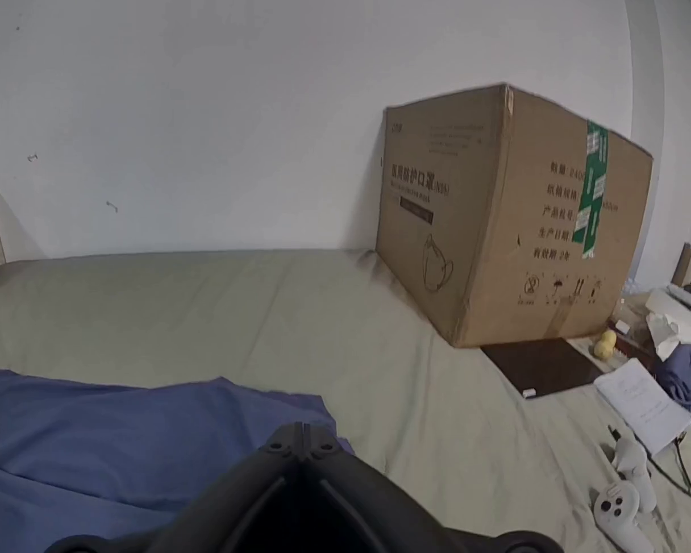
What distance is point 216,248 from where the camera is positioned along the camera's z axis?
40.80 inches

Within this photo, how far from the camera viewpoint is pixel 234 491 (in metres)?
0.065

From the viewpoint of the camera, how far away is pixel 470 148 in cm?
55.1

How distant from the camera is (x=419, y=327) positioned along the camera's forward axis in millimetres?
669

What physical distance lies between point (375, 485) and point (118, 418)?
0.427 metres

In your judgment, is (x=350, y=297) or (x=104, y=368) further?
(x=350, y=297)

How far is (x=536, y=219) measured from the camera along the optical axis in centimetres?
52.9

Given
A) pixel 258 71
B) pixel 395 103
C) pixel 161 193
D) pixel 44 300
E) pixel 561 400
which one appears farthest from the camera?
pixel 395 103

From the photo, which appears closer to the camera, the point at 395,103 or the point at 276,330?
the point at 276,330

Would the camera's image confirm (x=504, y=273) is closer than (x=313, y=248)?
Yes

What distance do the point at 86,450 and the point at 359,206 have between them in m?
1.012

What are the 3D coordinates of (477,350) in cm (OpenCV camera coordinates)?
(26.6, 14.4, 60.5)

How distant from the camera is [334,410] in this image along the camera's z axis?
1.408 ft

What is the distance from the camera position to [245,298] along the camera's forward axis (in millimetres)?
714

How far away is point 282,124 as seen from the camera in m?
0.933

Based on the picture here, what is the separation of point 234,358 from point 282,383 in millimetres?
102

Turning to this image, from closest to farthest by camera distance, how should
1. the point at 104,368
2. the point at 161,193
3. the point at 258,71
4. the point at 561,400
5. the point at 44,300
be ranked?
the point at 104,368, the point at 561,400, the point at 44,300, the point at 258,71, the point at 161,193

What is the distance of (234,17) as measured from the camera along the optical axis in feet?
2.478

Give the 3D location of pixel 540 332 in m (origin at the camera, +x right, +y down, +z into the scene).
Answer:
(0.445, 0.120, 0.650)

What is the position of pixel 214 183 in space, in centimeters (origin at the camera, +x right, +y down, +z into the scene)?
(-41.2, -30.5, 95.3)

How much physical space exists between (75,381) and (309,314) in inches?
18.55

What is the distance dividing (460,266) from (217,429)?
19.71 inches

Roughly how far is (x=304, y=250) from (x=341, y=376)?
0.636 meters
